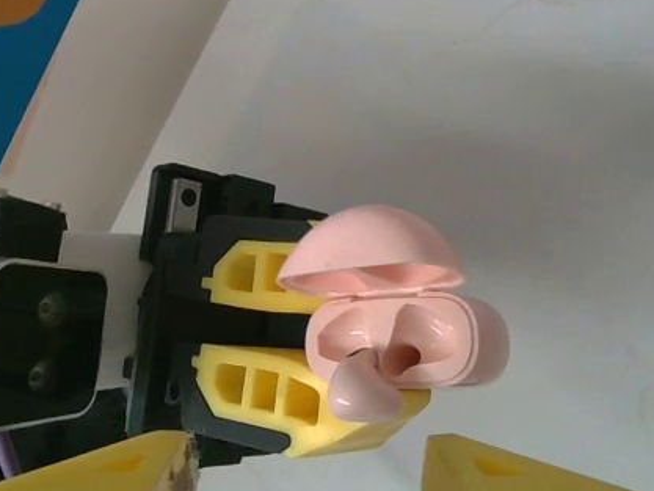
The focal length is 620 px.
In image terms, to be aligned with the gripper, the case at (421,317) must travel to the left.
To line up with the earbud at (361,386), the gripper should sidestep right.
